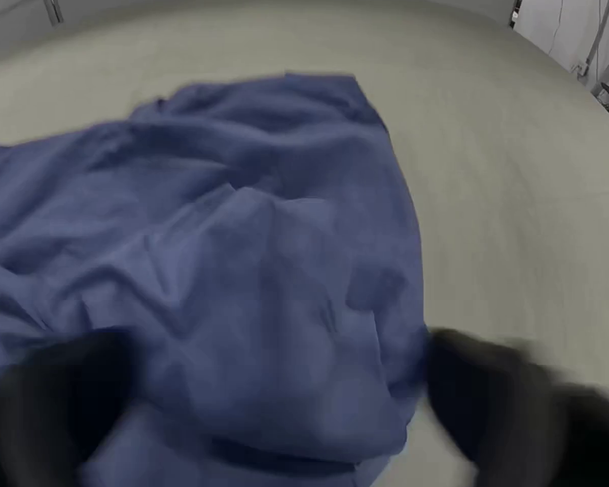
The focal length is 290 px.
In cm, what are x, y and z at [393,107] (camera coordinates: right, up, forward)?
(8.4, 12.2, 23.7)

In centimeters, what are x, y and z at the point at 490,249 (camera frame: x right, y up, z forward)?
(12.6, -0.8, 17.1)

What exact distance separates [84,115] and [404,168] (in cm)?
29.5

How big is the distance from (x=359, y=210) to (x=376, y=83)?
17.2 centimetres

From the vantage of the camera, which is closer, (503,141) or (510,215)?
(510,215)

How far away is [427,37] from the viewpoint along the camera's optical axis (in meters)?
0.362

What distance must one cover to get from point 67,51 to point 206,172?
47.3 centimetres

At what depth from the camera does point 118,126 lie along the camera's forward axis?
164 mm

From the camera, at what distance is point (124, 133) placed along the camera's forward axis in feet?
0.530

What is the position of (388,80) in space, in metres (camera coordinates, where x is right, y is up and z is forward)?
(0.092, 0.168, 0.263)

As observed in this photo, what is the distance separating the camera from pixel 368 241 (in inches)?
7.15

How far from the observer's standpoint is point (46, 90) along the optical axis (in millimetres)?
234

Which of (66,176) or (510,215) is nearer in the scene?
(66,176)

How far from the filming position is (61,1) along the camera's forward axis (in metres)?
0.603

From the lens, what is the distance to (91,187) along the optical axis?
0.153m

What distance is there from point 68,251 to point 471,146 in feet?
1.035

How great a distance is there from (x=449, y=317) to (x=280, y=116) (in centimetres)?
15.4

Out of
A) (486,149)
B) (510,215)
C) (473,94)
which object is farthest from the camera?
(473,94)

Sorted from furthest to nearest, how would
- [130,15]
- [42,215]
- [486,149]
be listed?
1. [130,15]
2. [486,149]
3. [42,215]

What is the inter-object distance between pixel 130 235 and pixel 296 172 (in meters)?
0.127

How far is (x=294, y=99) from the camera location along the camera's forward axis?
17.1cm

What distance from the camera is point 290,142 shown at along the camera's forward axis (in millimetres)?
157

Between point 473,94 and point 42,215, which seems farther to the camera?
point 473,94
